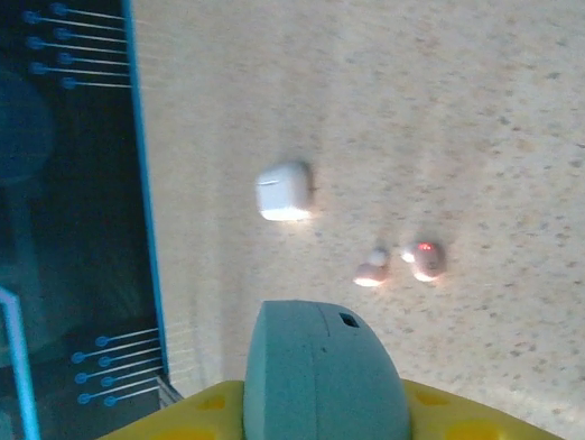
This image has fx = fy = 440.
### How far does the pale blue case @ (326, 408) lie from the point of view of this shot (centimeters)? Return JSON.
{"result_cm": 6.8}

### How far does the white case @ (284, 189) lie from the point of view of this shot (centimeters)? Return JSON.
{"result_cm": 33.8}

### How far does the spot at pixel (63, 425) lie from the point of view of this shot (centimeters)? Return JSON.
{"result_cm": 73.1}

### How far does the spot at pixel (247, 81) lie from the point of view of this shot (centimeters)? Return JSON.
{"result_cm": 41.3}

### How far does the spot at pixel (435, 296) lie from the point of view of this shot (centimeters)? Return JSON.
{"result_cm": 24.7}

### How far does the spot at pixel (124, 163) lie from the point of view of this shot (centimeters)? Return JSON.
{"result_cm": 77.8}

